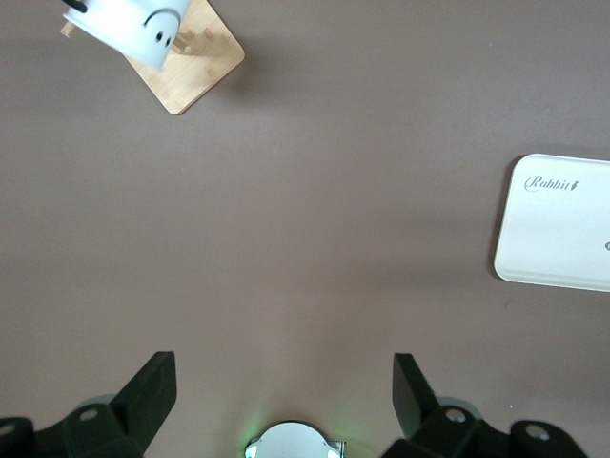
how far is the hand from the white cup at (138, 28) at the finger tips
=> 33.4 centimeters
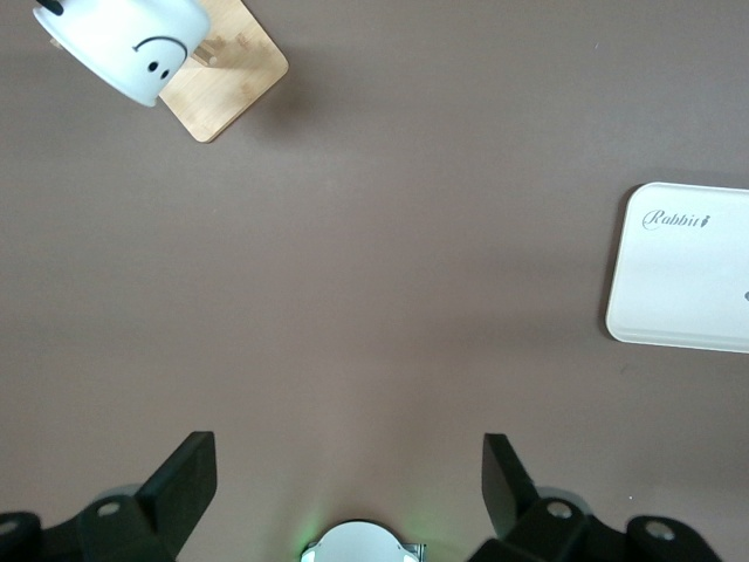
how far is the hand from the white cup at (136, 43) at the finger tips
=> 33.4 centimeters
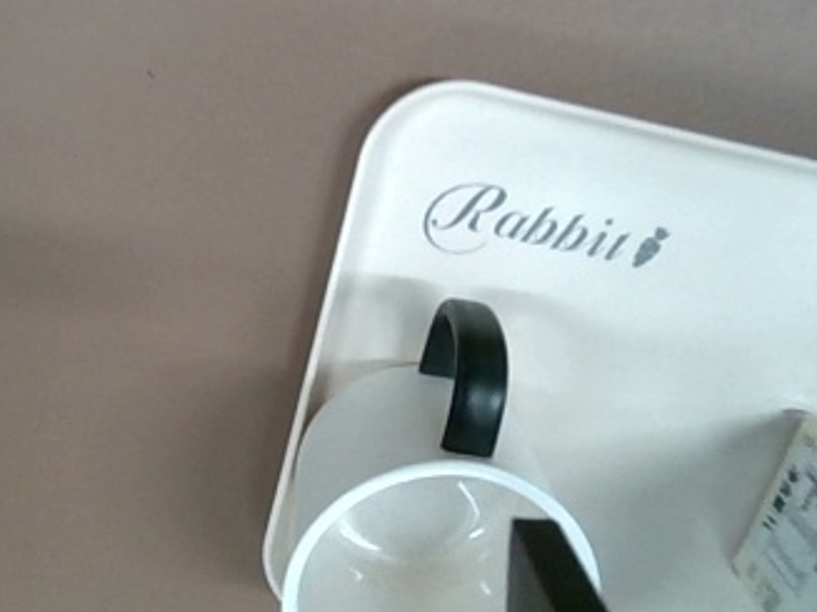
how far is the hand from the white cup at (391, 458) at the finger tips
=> 13.3 centimeters
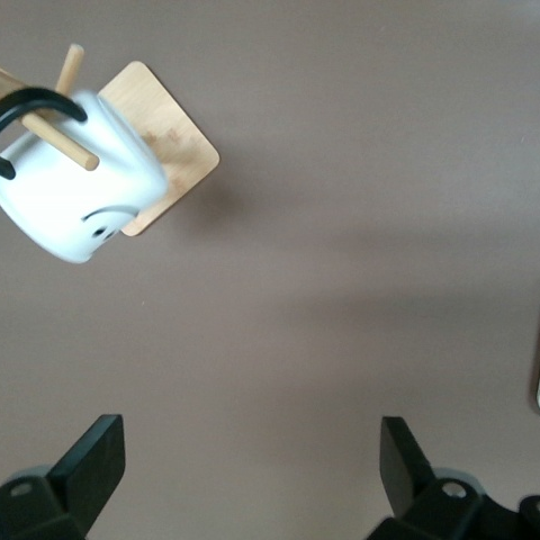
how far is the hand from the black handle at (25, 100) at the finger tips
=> 22.7 centimeters
